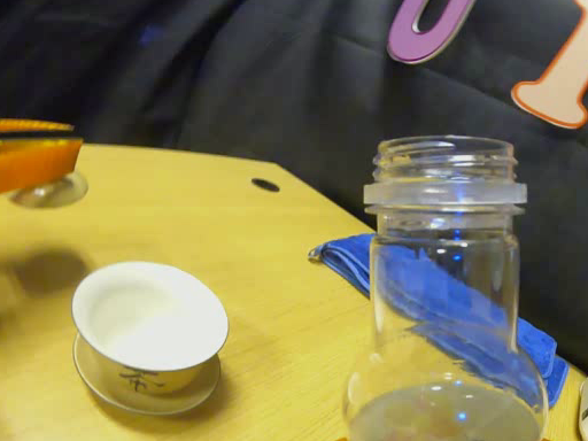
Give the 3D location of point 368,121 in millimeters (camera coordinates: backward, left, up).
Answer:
(-697, -131, 225)

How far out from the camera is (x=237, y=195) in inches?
26.23

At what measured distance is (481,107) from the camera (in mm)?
538

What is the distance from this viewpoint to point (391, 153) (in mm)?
89

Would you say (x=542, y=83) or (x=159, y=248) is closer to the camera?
(x=159, y=248)

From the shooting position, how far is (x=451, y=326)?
0.08 metres

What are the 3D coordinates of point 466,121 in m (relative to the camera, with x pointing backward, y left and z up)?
(-0.557, -0.275, 0.203)

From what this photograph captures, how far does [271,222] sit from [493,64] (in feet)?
1.58

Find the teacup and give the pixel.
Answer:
[149, 323]

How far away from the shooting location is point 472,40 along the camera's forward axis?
54.7cm

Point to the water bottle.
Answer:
(443, 399)

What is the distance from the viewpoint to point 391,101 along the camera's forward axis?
0.66 metres

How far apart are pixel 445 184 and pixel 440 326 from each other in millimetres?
40

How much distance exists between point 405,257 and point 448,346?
28mm

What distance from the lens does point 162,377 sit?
0.565ft

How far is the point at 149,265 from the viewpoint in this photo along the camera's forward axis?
0.24 m

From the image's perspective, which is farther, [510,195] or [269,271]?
[269,271]

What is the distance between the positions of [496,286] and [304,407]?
20.9 cm

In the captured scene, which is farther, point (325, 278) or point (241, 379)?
point (325, 278)
